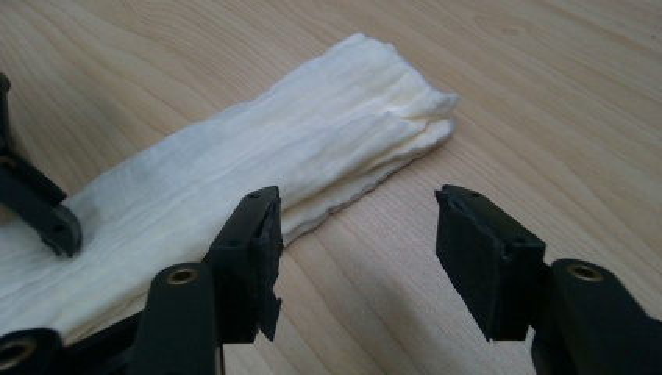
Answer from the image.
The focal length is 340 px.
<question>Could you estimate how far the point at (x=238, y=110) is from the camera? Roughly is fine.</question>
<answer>17 cm</answer>
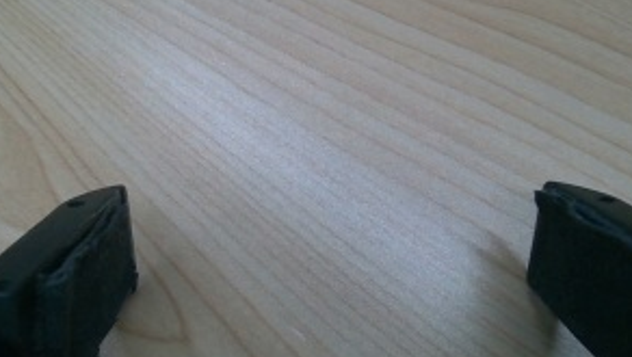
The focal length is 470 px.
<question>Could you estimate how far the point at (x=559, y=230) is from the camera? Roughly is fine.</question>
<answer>8 cm</answer>
